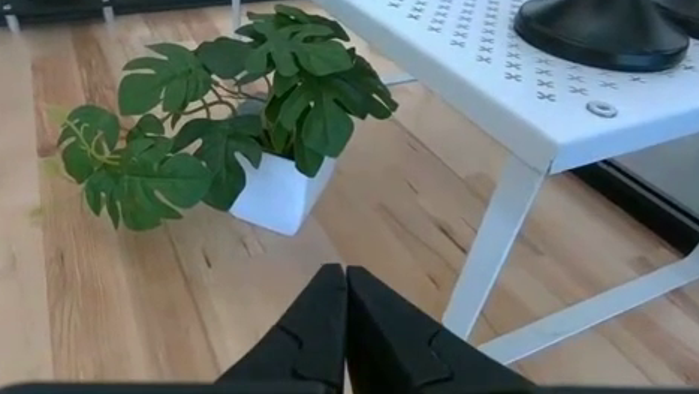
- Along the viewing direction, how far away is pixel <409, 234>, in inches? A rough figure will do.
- roughly 14 in
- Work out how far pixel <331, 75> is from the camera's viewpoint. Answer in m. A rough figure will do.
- roughly 0.24 m
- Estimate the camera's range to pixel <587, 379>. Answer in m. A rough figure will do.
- roughly 0.27 m
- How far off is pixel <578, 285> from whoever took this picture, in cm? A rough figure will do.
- roughly 33 cm
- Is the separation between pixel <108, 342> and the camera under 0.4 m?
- yes
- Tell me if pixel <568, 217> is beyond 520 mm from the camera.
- no
